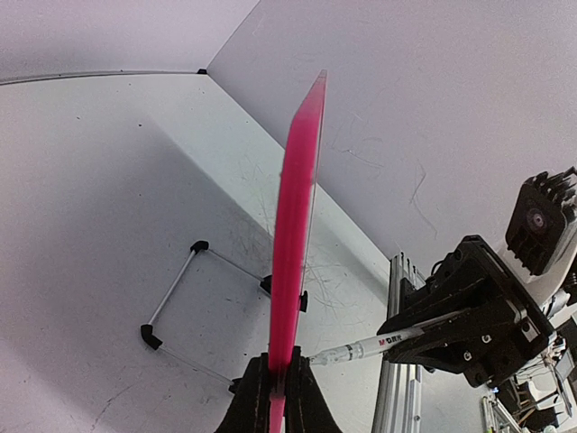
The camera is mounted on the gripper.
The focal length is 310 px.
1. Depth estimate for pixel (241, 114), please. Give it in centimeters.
73.7 centimeters
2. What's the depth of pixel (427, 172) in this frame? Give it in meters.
0.692 meters
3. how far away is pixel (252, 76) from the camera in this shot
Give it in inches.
30.3 inches
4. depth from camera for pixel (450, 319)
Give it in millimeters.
152 millimeters
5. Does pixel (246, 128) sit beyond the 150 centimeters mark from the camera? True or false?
False
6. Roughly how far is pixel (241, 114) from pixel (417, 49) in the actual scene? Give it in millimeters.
462 millimeters
